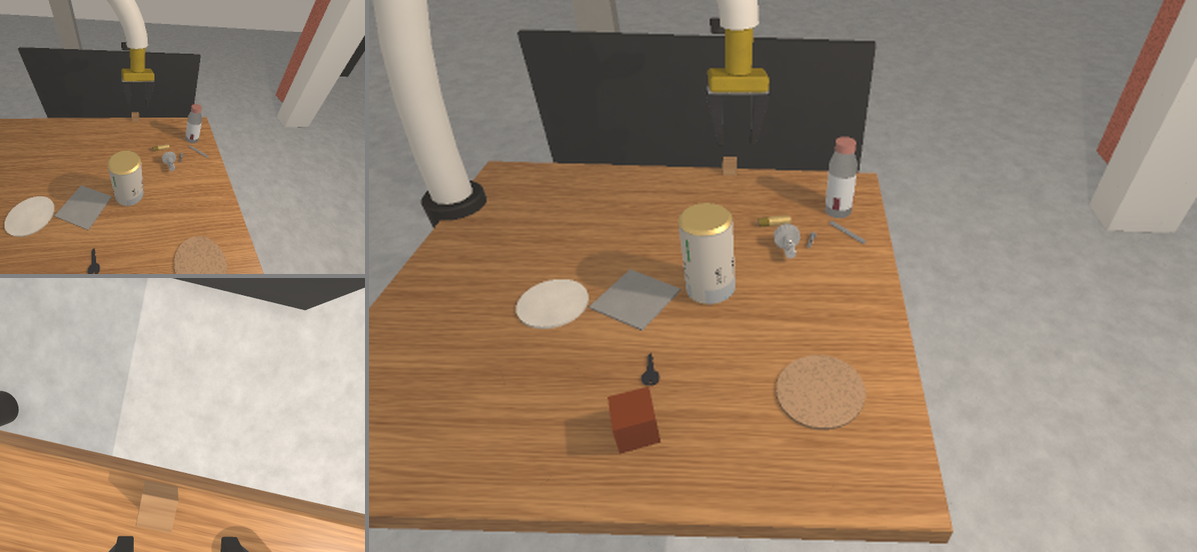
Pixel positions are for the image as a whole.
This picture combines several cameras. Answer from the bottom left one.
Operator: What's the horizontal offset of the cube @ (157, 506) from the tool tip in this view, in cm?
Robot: 1.0 cm to the left
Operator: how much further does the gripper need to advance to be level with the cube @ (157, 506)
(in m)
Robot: 0.032 m
